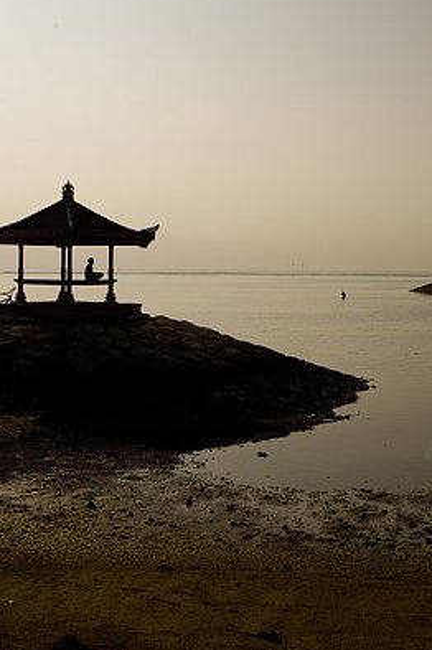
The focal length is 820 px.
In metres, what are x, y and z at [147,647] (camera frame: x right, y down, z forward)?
(-0.62, 2.93, 7.76)

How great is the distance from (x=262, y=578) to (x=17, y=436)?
977 centimetres

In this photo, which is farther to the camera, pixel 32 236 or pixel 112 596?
pixel 32 236

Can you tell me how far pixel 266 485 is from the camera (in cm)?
1552

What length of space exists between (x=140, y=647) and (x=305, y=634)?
161 centimetres

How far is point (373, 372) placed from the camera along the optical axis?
35740mm

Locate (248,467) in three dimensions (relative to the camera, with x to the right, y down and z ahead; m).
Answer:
(0.67, 2.94, 17.17)

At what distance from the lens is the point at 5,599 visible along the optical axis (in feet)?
29.3

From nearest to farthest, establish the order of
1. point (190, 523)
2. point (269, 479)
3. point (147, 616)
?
point (147, 616)
point (190, 523)
point (269, 479)

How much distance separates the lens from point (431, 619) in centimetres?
861

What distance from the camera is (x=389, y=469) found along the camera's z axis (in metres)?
17.0

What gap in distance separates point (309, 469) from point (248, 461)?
1.50 m

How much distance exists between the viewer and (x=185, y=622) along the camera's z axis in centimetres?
839

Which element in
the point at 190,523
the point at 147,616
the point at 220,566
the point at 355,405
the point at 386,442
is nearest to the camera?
the point at 147,616

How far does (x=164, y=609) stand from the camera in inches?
346

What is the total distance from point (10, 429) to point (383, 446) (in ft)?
28.3

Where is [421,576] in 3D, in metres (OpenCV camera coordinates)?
(2.55, 3.10, 10.30)

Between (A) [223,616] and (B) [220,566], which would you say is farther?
(B) [220,566]

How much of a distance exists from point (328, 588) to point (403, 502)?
4.88 m

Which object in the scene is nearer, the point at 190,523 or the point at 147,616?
the point at 147,616

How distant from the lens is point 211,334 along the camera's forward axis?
2959cm

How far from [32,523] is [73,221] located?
16.4m

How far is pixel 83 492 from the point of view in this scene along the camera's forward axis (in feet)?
46.7
